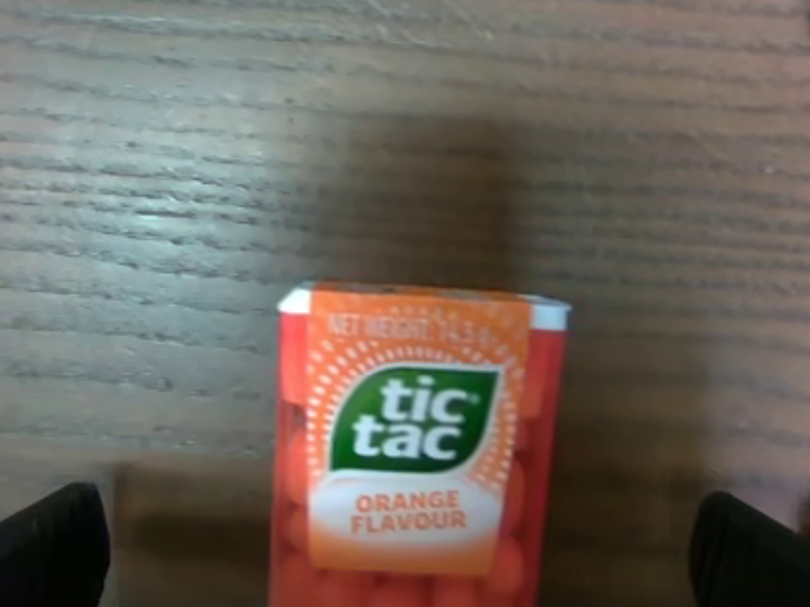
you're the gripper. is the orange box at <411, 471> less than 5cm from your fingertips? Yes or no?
Yes

